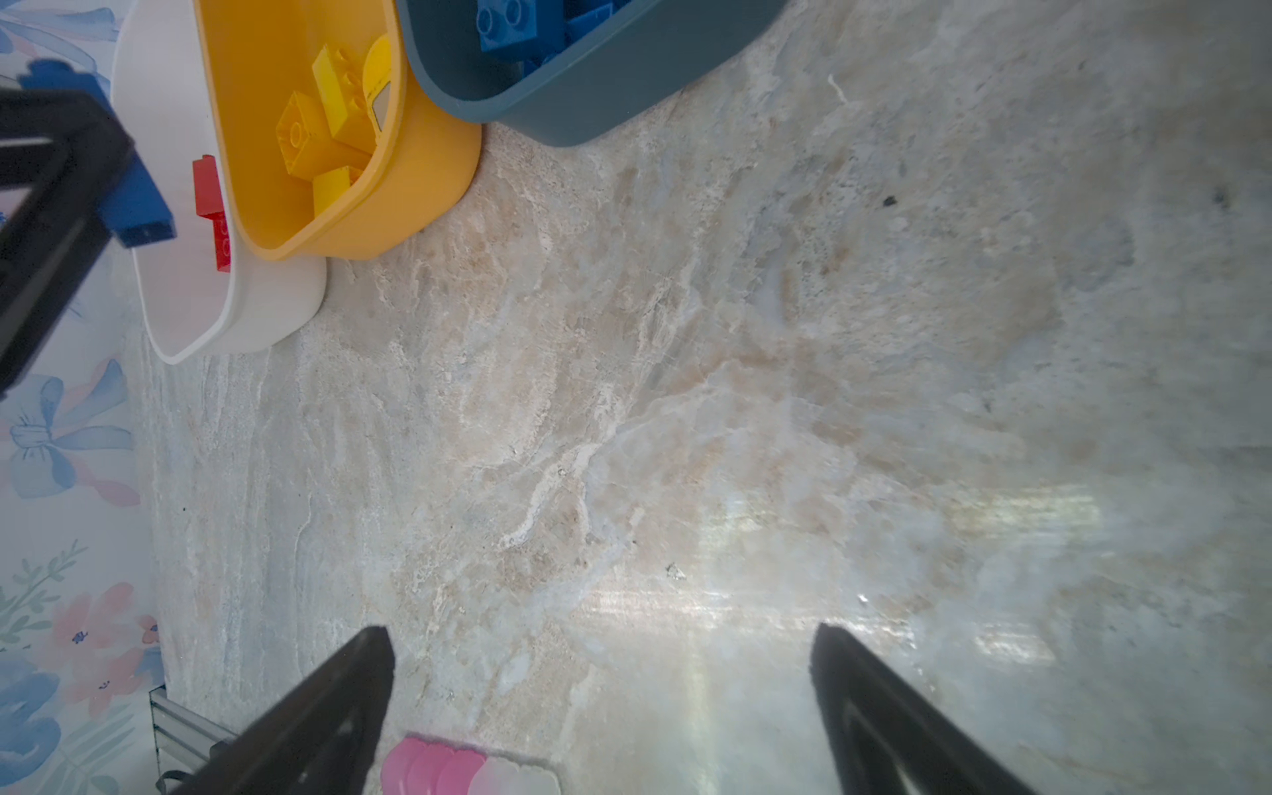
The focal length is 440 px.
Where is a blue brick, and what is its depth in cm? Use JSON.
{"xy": [532, 31], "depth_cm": 17.7}
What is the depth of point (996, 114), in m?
0.144
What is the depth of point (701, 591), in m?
0.205
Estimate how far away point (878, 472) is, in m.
0.167
